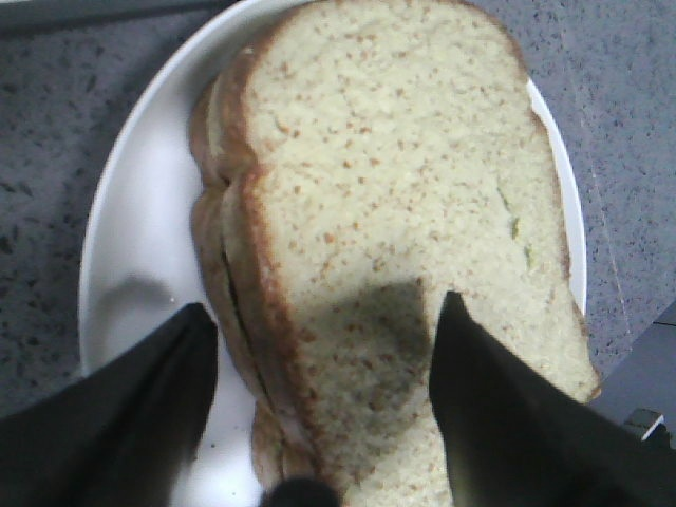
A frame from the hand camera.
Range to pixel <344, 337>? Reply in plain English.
About 0.121m.
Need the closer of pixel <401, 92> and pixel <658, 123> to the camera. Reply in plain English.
The closer one is pixel <401, 92>.
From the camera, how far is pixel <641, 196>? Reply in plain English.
Somewhere near 0.275m.
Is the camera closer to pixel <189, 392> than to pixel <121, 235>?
yes
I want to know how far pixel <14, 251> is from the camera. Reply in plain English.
Looks like 0.120m.
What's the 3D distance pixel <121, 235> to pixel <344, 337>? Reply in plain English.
Estimated: 0.057m.
